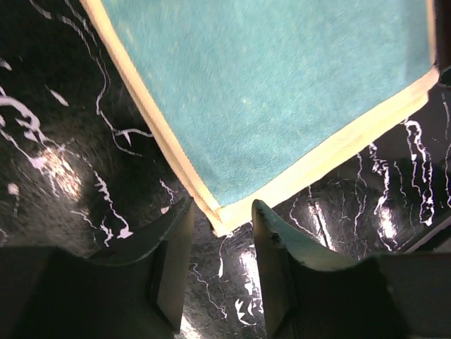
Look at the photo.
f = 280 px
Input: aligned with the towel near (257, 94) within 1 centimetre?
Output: no
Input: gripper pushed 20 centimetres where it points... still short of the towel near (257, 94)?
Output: no
